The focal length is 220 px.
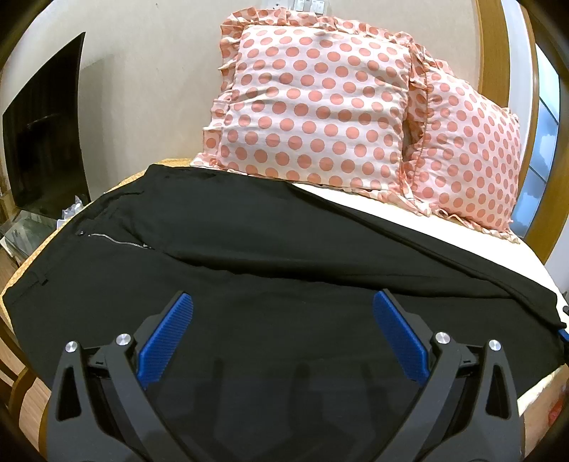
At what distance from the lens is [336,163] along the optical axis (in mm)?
407

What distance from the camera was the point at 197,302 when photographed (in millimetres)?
164

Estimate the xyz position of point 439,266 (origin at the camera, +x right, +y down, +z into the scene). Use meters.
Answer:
(0.195, 0.043, 0.223)

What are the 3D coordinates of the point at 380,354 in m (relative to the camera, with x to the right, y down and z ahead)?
(0.077, 0.098, 0.143)

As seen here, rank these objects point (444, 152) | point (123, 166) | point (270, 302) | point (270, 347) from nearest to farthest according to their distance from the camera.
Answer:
point (270, 347), point (270, 302), point (444, 152), point (123, 166)

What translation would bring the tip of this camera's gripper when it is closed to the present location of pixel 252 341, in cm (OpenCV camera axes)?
(-2.3, 4.6, 1.6)

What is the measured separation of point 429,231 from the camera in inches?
13.42

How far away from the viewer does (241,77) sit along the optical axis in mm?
381

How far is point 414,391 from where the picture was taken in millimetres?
110

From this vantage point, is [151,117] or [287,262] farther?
[151,117]

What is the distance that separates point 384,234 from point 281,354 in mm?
207

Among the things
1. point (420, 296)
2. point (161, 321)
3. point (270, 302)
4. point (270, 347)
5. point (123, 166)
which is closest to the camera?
point (161, 321)

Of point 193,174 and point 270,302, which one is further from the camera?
point 193,174

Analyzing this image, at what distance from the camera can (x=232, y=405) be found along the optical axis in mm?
102

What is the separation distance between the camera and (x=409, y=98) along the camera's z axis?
1.300ft

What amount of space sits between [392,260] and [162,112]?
2.226 ft

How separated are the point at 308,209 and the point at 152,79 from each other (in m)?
0.618

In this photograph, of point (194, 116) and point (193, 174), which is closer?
point (193, 174)

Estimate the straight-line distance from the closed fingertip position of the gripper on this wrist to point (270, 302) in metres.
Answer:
0.055

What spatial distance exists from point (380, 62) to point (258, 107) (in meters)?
0.291

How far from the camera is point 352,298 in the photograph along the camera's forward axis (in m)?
0.193

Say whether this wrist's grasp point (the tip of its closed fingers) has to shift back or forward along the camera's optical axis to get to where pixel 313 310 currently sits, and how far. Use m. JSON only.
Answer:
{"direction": "forward", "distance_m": 0.047}

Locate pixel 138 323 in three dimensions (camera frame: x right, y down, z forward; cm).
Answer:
(-11.7, 7.3, 13.5)

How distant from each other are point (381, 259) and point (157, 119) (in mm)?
681

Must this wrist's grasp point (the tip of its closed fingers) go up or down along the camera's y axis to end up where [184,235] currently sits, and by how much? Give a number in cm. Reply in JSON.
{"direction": "up", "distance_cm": 3.1}

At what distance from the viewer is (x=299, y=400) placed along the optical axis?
110 millimetres

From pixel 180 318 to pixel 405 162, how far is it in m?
0.557
